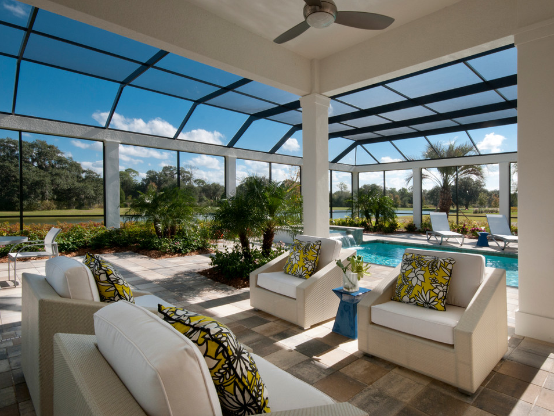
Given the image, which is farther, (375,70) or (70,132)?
(70,132)

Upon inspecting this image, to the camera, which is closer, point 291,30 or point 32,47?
point 291,30

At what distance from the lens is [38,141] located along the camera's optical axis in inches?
317

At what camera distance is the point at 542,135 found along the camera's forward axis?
3.20 meters

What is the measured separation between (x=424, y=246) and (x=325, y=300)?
7178 millimetres

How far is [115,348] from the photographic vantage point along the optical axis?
1166mm

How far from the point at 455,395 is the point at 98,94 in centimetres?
888

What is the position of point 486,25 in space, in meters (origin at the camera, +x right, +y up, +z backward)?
(2.34, 2.03, -3.61)

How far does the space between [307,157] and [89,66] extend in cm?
482

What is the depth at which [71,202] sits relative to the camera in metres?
8.62

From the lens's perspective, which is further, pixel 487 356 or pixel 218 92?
pixel 218 92

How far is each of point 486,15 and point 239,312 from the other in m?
4.42

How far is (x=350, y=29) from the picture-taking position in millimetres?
4313

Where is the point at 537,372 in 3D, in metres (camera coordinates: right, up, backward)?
(2.08, -1.31, -2.57)

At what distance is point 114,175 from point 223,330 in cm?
887

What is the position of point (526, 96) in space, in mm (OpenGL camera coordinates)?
(2549, 1140, -3298)

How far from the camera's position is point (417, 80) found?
243 inches

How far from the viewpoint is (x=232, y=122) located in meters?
9.95

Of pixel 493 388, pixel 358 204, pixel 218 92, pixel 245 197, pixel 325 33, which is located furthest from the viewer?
pixel 358 204

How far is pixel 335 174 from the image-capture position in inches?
587

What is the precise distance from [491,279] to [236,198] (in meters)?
3.75

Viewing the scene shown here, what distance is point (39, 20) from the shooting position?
16.3 feet

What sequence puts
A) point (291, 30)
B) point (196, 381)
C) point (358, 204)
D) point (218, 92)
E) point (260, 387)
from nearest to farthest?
point (196, 381)
point (260, 387)
point (291, 30)
point (218, 92)
point (358, 204)
